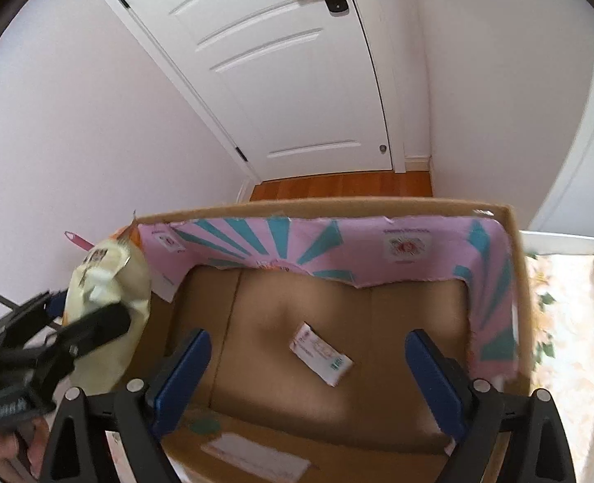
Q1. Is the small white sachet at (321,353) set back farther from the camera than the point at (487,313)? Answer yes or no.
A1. Yes.

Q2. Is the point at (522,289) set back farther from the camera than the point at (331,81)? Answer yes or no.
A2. No.

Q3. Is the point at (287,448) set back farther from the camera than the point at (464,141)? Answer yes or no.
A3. No.

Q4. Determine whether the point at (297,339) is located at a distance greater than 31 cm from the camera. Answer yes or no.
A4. No.

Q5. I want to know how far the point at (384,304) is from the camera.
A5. 18.9 cm.

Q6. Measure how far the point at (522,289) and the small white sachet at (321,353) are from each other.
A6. 15.6 cm.

